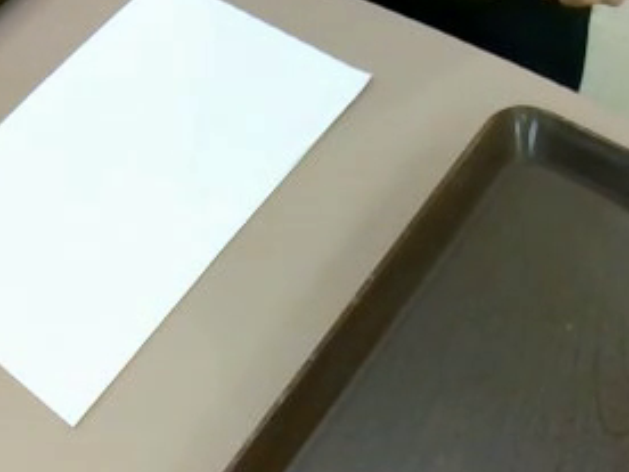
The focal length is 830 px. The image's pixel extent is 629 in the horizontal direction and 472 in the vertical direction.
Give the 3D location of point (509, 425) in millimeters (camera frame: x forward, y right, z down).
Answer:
(414, 101, 97)

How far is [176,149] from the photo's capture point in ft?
1.86

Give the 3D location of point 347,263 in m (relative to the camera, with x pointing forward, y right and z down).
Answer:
(0.487, 0.019, 0.016)

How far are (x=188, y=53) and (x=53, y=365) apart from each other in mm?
250

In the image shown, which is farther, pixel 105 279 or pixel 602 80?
pixel 602 80

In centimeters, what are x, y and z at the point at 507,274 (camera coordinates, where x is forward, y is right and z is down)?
(45.6, 10.8, 2.1)

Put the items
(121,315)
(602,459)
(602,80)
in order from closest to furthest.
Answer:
(602,459) → (121,315) → (602,80)

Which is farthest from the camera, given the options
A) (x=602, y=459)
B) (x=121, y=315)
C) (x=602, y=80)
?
(x=602, y=80)

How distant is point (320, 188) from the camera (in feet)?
1.70

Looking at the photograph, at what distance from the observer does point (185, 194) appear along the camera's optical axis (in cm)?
54.4

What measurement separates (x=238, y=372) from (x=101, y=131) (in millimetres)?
228

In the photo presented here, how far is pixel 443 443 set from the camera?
0.42 m

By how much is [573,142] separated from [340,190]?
144 mm

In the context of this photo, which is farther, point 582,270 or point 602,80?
point 602,80

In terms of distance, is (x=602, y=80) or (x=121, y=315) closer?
(x=121, y=315)

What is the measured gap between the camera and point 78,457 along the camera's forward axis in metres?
0.47

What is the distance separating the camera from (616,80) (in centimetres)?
145.4

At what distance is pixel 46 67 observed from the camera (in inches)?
25.48

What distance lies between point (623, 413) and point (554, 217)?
123 millimetres

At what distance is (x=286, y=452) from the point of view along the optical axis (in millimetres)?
435

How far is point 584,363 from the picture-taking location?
0.42 m

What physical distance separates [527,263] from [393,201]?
0.299 feet

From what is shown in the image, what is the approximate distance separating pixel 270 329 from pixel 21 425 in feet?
0.56
